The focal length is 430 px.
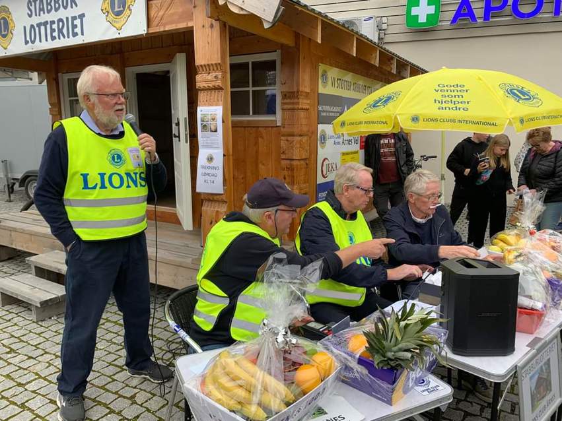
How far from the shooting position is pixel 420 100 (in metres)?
3.35

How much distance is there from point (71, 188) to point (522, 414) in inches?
98.4

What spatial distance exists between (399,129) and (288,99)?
4.09 ft

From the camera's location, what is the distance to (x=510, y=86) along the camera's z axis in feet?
11.3

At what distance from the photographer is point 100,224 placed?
2.46m

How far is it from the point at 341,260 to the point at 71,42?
3.80 m

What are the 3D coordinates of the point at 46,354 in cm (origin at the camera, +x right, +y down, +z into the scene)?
(-191, 118, 350)

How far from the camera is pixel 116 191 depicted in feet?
8.28

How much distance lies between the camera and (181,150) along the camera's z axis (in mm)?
4605

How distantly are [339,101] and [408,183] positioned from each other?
2.81m

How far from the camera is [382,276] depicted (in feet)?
8.68

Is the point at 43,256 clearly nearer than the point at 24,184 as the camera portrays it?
Yes

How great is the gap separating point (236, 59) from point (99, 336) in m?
3.42

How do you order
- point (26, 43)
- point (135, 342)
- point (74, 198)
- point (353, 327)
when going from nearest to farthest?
point (353, 327), point (74, 198), point (135, 342), point (26, 43)

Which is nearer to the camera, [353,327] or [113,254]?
[353,327]

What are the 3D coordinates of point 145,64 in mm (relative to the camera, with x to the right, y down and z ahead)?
(-1832, -1970, 5805)

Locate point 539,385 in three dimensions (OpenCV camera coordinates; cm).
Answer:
(124, 84, 207)

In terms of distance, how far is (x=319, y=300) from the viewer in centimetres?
268

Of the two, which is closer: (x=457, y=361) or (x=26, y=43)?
(x=457, y=361)

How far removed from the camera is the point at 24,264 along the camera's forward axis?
5824 millimetres

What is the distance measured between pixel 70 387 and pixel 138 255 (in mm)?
860

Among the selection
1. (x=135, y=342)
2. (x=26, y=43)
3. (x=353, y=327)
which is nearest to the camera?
(x=353, y=327)

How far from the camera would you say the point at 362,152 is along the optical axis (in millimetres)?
6695
